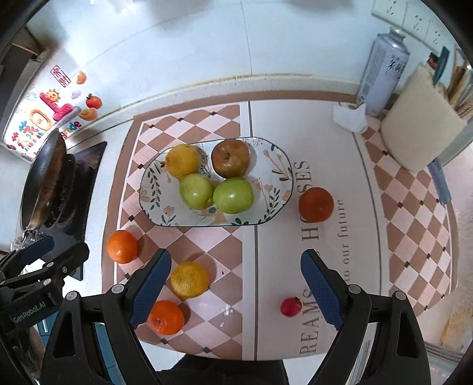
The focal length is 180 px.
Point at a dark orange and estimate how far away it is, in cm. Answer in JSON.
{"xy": [315, 204], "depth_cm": 24.3}
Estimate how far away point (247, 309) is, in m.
0.255
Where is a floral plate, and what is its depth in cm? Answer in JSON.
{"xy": [154, 189], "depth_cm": 33.3}
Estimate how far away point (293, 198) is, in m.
0.301
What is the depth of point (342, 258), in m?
0.255
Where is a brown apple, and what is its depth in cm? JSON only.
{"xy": [231, 158], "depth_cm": 26.9}
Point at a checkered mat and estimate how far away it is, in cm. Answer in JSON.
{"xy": [224, 245], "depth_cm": 29.4}
